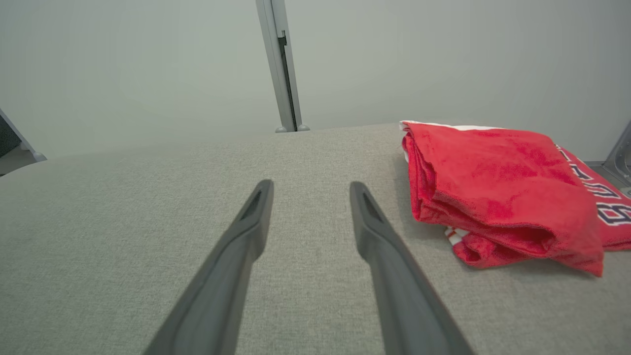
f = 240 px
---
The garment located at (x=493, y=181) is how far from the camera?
Approximately 204 millimetres
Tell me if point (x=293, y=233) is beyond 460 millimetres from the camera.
No
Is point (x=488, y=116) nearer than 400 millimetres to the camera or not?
No
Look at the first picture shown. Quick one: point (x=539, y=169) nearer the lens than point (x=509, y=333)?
No
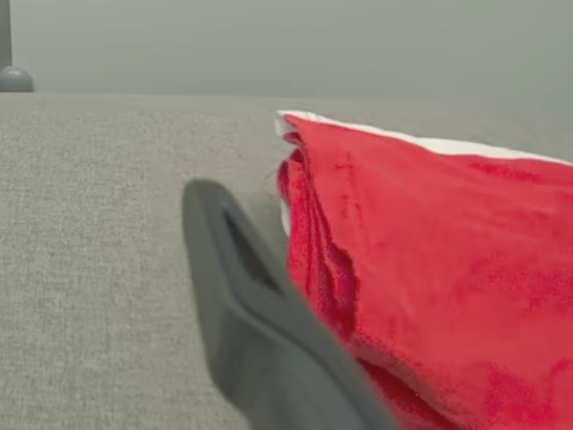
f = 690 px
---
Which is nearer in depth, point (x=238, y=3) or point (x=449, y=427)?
Point (x=449, y=427)
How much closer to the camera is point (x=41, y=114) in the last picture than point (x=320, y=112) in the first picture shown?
312 millimetres
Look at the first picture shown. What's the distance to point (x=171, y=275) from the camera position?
Approximately 215 millimetres
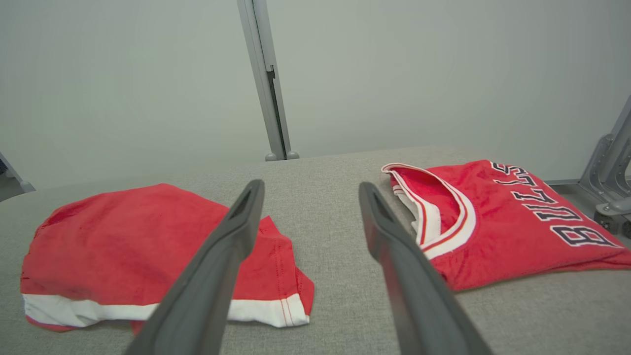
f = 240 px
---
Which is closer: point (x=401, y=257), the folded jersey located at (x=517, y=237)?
Point (x=401, y=257)
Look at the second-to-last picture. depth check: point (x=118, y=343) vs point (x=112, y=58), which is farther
Point (x=112, y=58)
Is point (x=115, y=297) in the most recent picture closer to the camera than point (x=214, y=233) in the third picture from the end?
Yes
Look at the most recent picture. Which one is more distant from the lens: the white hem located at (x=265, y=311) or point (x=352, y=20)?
Point (x=352, y=20)
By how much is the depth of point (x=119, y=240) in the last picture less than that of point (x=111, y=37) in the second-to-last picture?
463 millimetres
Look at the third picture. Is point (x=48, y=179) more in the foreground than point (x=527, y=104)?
No
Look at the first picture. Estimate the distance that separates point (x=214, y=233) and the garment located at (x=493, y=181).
Approximately 267 millimetres
